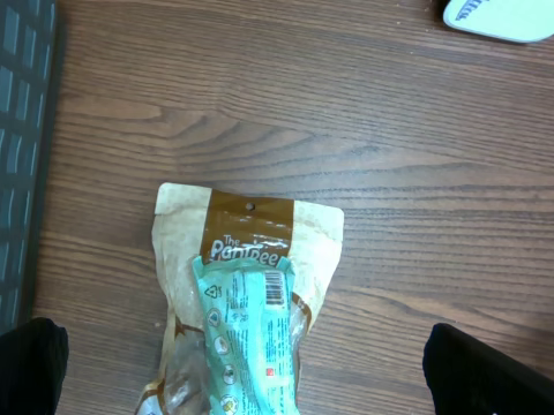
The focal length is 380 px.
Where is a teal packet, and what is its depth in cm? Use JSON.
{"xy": [244, 286], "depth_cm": 26.7}
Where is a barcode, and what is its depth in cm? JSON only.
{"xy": [275, 276], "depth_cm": 27.6}
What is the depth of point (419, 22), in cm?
31.6
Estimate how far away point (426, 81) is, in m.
0.32
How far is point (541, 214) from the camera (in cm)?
31.1
